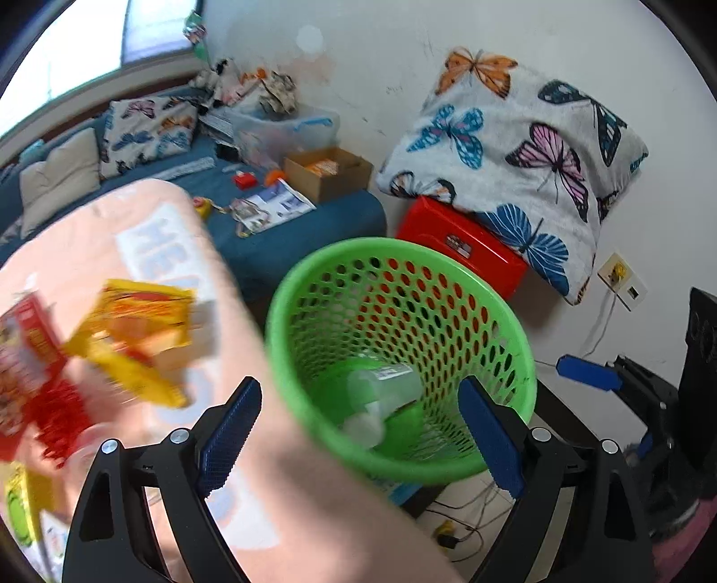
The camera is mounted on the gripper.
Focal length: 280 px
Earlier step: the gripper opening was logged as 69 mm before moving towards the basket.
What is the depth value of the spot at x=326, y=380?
43.1 cm
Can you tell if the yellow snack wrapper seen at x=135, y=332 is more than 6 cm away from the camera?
Yes
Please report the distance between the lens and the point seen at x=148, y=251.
24.6 cm
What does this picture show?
It shows a robot gripper's view of a cluttered room, with a perforated green basket next to a table holding snack packets.
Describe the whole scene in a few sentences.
A green basket with a clear plastic container inside sits beside a table with a pale pink cover, where colourful wrappers and packets are gathered. Behind it are a blue sofa with cushions and assorted clutter, and a butterfly-print pillow leaning against the wall on top of something red. Dark gripper fingers with blue pads reach in from the bottom of the view.
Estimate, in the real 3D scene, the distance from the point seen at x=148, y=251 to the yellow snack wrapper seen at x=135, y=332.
16.1 cm
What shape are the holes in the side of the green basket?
Round or oval
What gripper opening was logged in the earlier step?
69 mm
